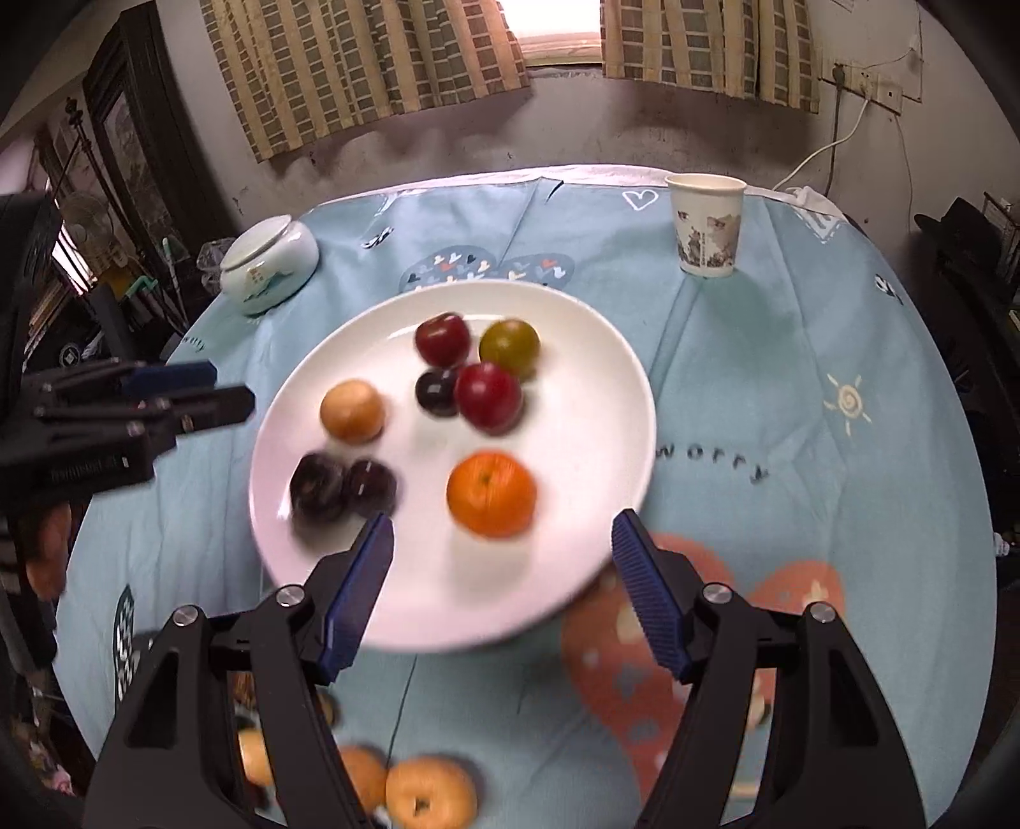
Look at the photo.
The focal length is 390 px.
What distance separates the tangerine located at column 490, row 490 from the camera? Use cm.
17.8 cm
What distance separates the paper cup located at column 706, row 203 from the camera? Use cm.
24.1 cm
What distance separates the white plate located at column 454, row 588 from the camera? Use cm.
18.5 cm
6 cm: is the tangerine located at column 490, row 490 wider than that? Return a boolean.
false
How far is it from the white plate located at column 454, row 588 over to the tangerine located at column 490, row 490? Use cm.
5.7 cm
